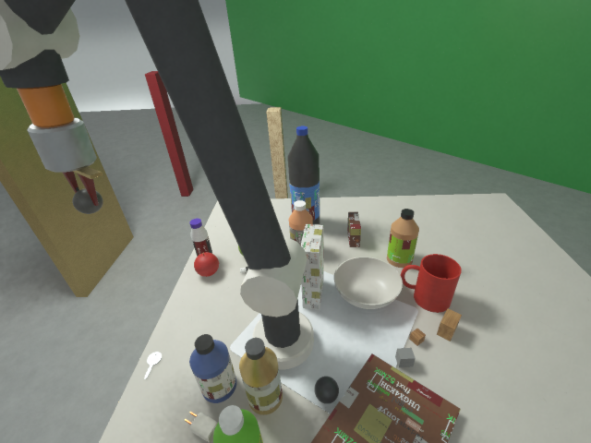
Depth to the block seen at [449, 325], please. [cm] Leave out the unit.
61.9

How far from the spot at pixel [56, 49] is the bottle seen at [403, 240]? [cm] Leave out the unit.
73.0

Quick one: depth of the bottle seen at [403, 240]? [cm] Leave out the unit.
76.7

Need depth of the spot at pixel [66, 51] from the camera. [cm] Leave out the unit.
42.9

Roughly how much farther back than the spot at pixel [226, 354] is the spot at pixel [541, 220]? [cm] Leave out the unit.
145.4

